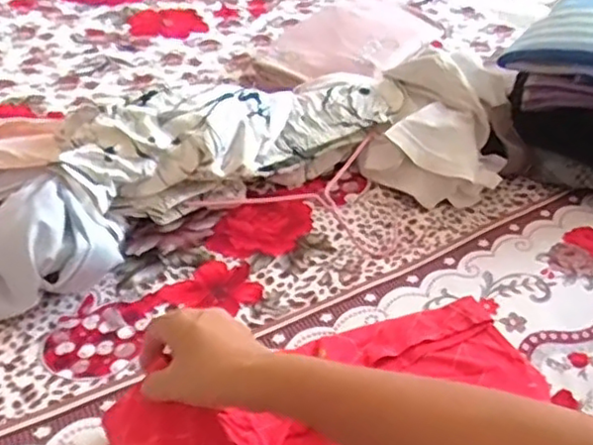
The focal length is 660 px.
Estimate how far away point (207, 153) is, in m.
0.657
